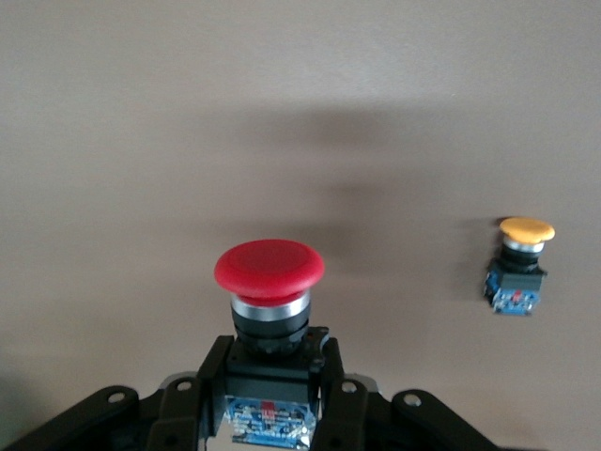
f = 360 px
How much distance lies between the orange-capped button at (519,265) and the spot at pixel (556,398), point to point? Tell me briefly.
approx 18.0 centimetres

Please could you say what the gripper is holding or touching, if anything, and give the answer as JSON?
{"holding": "red mushroom-shaped push button"}

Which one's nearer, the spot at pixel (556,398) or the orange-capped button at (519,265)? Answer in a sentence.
The orange-capped button at (519,265) is in front.

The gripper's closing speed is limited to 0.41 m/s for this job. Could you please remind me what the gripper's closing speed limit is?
0.41 m/s

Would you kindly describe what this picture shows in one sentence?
A black gripper holds a red mushroom-shaped push button above a plain pale surface, with a similar yellow-orange-topped button lying off to the right.

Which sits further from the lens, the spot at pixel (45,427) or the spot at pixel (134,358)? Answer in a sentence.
The spot at pixel (134,358) lies farther out.

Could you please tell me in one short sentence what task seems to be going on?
The gripper seems to be picking up or moving a push button.

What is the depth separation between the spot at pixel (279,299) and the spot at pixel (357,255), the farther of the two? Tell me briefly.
21.5 centimetres.

